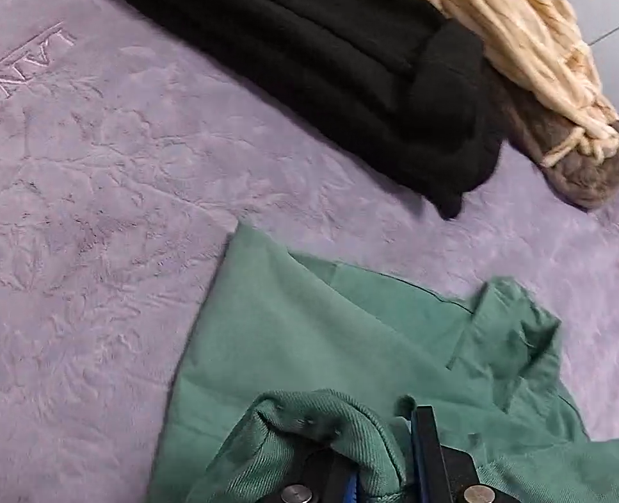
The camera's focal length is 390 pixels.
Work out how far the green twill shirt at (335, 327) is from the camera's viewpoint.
I'd say 23.3 cm.
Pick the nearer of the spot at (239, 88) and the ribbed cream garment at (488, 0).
The spot at (239, 88) is nearer the lens.
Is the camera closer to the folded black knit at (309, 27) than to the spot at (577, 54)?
Yes
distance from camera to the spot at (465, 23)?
45.3 cm from the camera.
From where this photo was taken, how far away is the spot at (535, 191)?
Approximately 51.2 cm.
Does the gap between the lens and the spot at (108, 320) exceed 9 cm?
Yes
